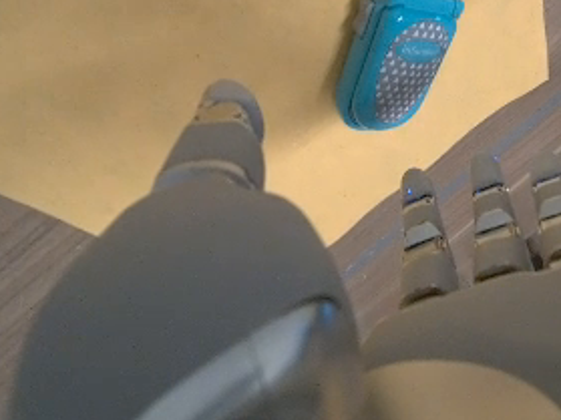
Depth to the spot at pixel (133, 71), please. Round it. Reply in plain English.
From where the picture was taken, the spot at pixel (133, 71) is about 0.22 m away.

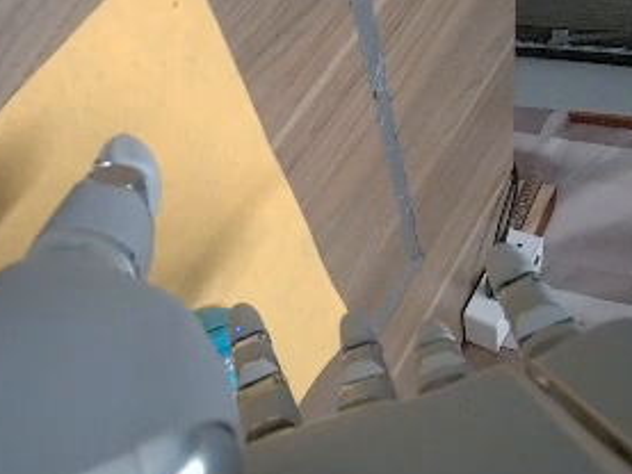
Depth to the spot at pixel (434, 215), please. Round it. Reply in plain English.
From where the picture was taken, the spot at pixel (434, 215) is about 0.51 m away.

